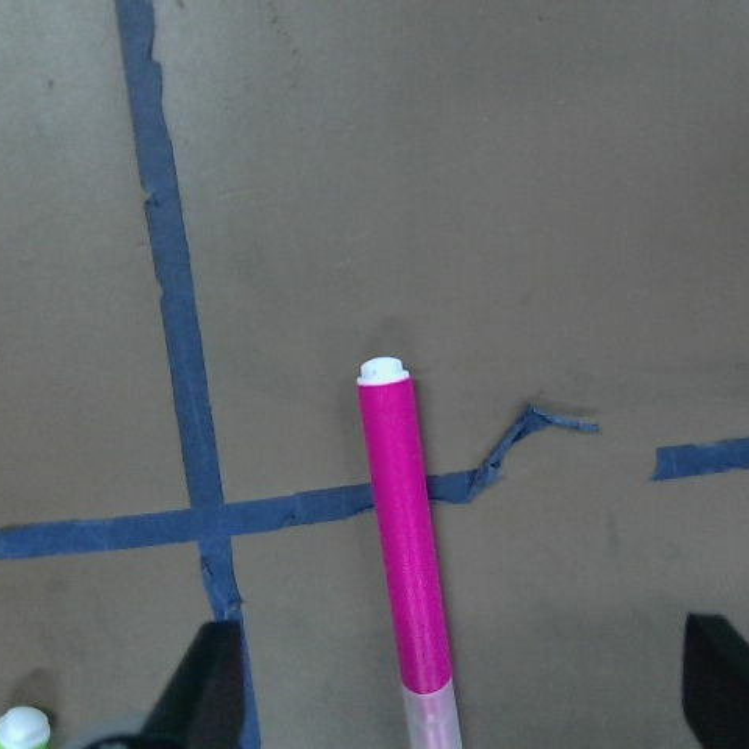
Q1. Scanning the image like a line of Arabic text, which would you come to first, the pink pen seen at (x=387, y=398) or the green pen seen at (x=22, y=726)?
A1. The pink pen

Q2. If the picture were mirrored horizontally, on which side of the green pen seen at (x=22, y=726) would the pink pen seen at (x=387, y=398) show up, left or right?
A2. Left

